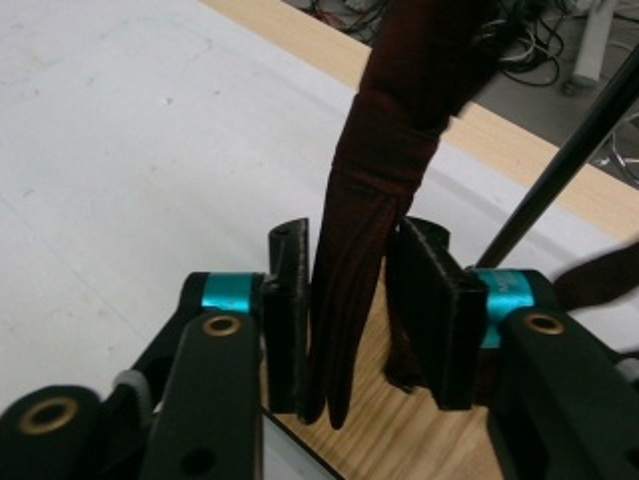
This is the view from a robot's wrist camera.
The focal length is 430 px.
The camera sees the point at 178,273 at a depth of 219 millimeters.
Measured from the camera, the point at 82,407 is 54 millimeters away.
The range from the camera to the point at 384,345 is 194 millimeters.
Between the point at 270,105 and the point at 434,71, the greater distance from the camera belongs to the point at 270,105.
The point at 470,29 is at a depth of 72 millimeters.
